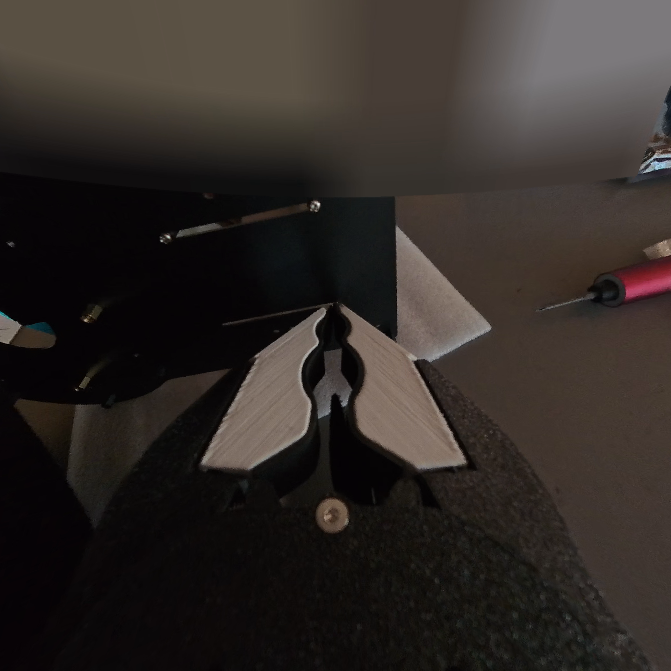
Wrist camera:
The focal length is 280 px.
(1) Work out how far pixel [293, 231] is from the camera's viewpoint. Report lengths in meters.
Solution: 0.121 meters.
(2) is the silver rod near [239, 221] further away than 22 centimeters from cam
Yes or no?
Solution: No.
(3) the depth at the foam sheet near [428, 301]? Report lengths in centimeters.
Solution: 18.9 centimeters.
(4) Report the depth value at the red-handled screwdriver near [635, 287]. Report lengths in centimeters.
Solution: 14.8 centimeters.
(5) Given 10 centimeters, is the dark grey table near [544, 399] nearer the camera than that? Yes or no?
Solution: No.
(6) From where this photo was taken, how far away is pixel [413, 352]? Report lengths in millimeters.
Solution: 173 millimeters.
